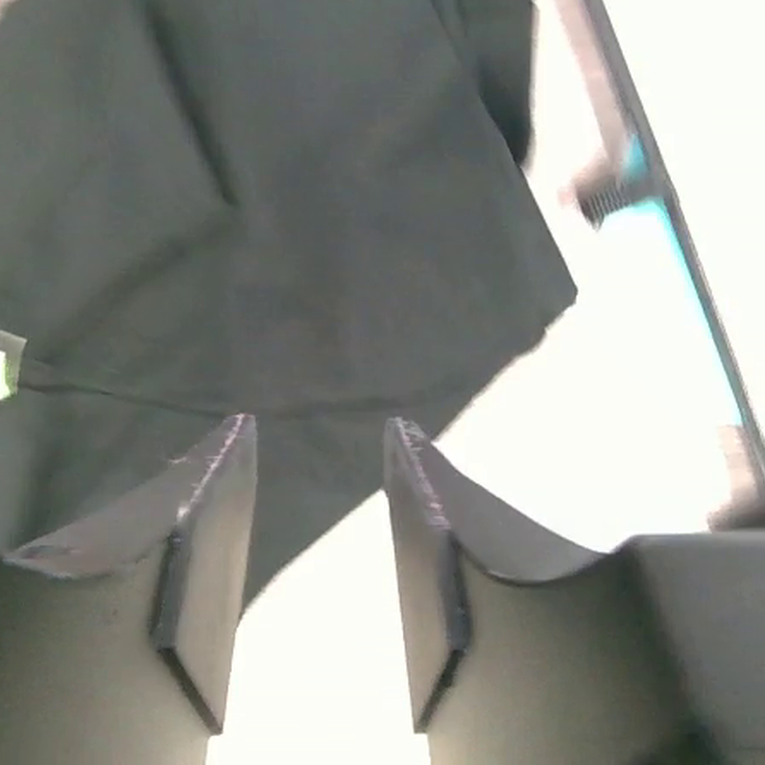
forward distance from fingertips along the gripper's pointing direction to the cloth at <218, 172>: 6.0 in
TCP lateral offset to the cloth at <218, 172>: 1.7 in to the left
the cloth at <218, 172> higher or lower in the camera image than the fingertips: higher
